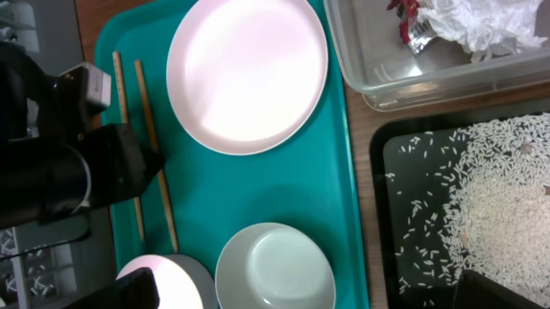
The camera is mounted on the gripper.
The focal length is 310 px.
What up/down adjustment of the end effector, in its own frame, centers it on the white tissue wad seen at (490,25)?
2.9 inches up.
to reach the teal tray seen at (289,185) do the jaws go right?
Nope.
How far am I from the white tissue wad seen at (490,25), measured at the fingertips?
9.6 inches.
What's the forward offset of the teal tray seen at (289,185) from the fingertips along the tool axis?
8.9 inches.
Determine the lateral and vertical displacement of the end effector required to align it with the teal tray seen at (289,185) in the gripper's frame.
0.7 inches left, then 3.2 inches down.
